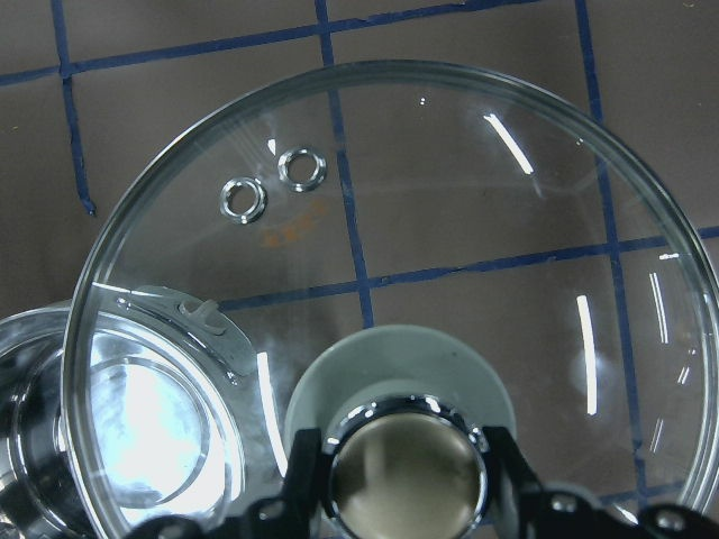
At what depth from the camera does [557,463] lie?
1.585ft

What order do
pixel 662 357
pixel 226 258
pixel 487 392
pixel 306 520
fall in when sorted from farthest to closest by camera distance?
pixel 662 357 → pixel 226 258 → pixel 487 392 → pixel 306 520

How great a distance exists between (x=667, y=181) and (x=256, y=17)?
1.337 feet

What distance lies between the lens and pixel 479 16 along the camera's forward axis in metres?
0.47

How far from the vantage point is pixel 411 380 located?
0.16m

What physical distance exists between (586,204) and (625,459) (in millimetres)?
241

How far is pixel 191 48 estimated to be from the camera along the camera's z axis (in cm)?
47.7

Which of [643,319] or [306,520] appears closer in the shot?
[306,520]

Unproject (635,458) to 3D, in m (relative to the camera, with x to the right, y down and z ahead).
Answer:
(0.251, 0.180, 0.483)

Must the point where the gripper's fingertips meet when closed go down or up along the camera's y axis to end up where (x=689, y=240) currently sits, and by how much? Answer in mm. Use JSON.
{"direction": "up", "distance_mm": 69}

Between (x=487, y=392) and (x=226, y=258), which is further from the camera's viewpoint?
(x=226, y=258)

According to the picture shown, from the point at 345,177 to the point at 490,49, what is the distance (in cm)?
18.3

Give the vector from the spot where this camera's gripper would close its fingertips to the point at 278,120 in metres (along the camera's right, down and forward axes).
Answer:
(-0.045, -0.116, 0.040)

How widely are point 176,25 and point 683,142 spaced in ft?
1.57

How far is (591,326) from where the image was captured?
0.48 m

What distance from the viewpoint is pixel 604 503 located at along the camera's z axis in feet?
1.58

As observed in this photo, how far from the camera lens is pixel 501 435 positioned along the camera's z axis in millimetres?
146

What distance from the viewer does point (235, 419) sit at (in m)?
0.30

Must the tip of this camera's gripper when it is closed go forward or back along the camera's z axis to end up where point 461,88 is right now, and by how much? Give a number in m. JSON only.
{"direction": "forward", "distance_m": 0.029}

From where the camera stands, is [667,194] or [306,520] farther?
[667,194]

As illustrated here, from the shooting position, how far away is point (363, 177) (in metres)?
0.45

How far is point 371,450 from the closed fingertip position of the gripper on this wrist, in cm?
2.9

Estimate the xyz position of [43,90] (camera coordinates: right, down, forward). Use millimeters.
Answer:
(-299, -163, 478)

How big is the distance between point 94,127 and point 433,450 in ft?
1.55

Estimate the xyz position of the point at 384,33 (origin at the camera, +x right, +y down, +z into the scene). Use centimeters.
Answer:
(1.7, -21.4, 47.6)

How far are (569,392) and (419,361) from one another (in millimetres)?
376

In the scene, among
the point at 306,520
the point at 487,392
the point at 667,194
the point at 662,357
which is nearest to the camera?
the point at 306,520
